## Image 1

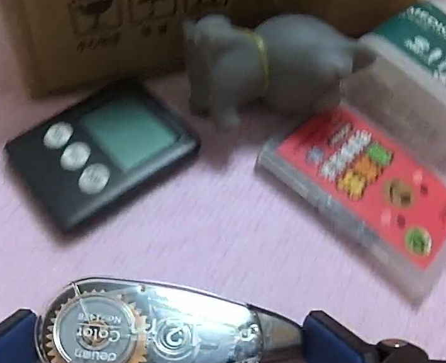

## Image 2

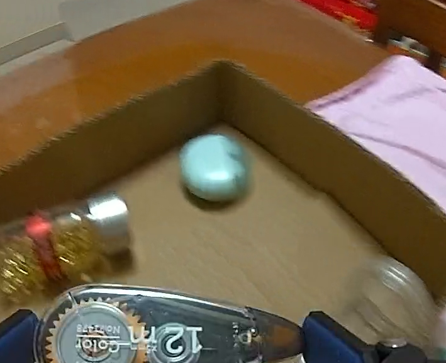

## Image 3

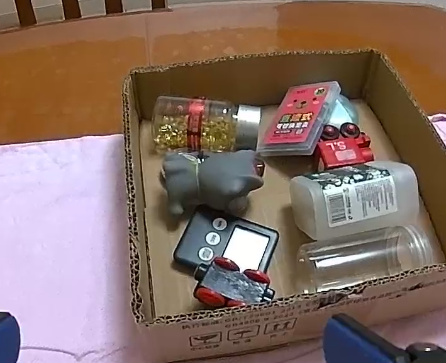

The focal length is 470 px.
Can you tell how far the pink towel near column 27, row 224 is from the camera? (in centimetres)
38.7
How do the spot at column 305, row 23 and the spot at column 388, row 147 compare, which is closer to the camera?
spot at column 388, row 147
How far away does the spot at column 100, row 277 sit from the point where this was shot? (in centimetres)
35.7
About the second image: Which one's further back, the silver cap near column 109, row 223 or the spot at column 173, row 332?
silver cap near column 109, row 223
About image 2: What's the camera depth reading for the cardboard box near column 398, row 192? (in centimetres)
28.3
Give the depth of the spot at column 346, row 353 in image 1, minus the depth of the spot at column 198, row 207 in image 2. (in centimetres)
-22.5
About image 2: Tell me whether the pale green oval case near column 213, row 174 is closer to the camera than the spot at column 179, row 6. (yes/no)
Yes.
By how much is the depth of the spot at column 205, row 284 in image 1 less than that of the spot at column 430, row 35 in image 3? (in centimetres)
45.5
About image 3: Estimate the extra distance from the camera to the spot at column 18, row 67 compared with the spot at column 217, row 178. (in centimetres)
19.8
